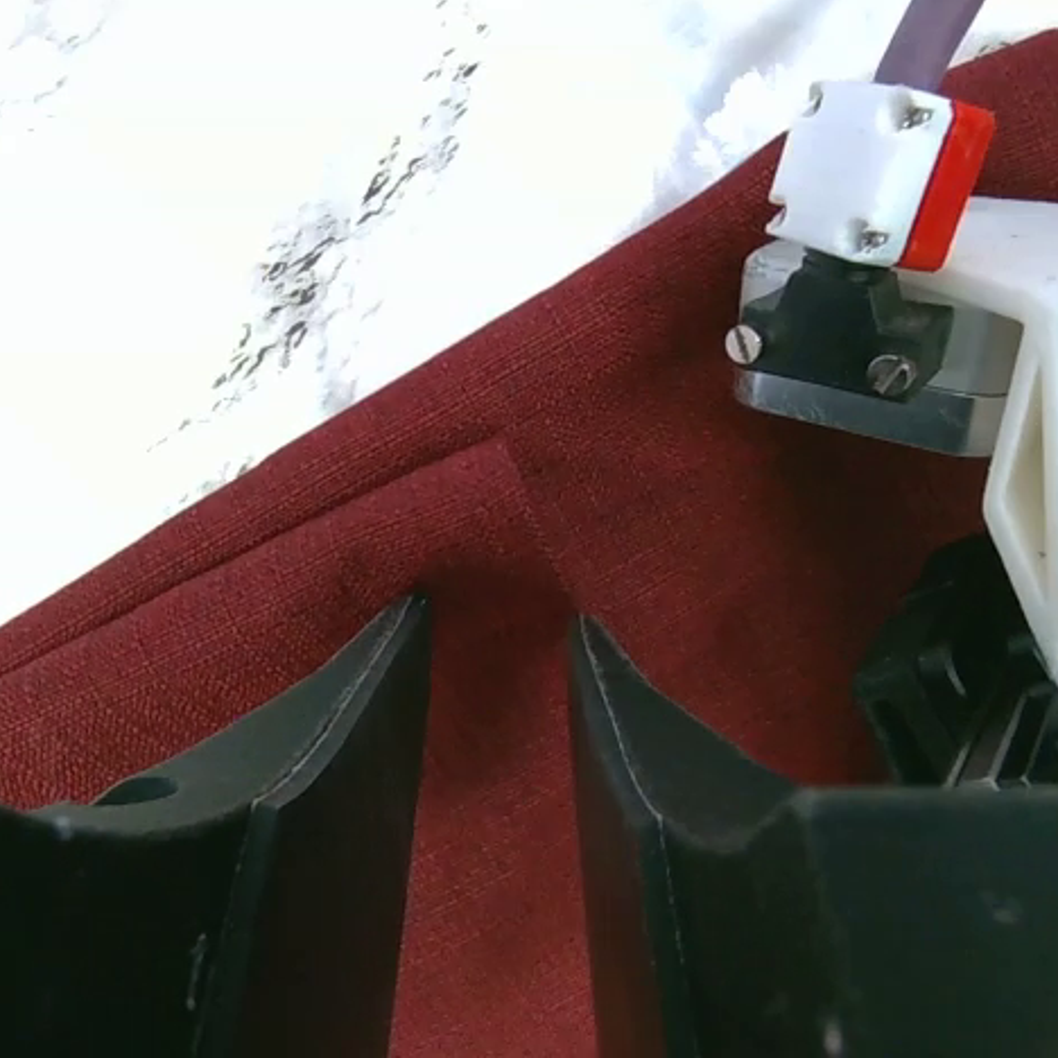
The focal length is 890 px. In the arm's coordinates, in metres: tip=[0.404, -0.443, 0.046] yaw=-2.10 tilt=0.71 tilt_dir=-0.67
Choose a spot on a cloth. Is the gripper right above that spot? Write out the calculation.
Cloth: pixel (570, 464)
Going straight down, the gripper lands at: (484, 617)
Error right in the image ≈ 0.015 m
Error up in the image ≈ 0.027 m
Image right, in the arm's axes = (cos(yaw), sin(yaw)) = (cos(-2.10), sin(-2.10)) = (-0.505, -0.863)
Image up, in the arm's axes = (-sin(yaw), cos(yaw)) = (0.863, -0.505)
Move = error right · image right + error up · image up = 0.015 · (-0.505, -0.863) + 0.027 · (0.863, -0.505) = (0.016, -0.027) m
New position = tip + move = (0.404, -0.443) + (0.016, -0.027) = (0.420, -0.470) m
Distance to move = √(0.016² + (-0.027)²) = 0.031 m
Lined up (within 0.02 m)? 0.031 ≥ 0.02, so no
